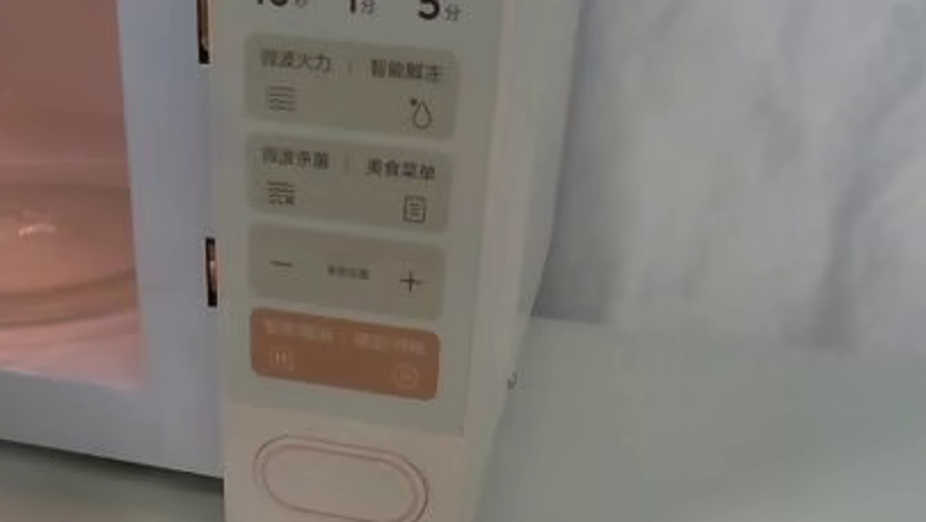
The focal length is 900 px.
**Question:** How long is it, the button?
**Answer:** I'd guess 5.7 centimetres.

